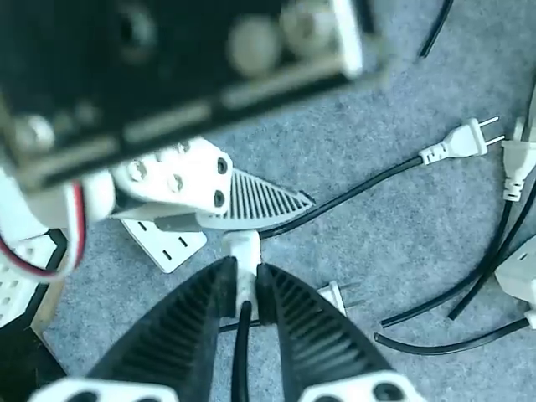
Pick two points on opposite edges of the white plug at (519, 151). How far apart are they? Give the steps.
Actual size ~ 5.2 cm
Edges: (519, 118), (519, 199)
Size in the image = 199 - 118 = 81 px
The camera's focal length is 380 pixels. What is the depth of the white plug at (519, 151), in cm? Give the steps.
Distance from the camera = focal length * actual size / size in the image = 380 * 5.2 / 81 = 24.4 cm
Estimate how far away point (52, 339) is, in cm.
23.4
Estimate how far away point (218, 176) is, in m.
0.122
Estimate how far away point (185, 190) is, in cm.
10.7
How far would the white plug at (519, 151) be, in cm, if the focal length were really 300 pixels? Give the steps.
Distance from the camera = focal length * actual size / size in the image = 300 * 5.2 / 81 = 19.3 cm
